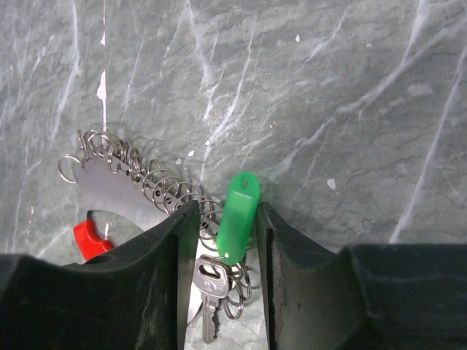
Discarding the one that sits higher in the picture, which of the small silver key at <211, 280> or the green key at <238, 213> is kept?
the small silver key
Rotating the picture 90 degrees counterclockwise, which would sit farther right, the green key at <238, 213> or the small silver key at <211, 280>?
the small silver key
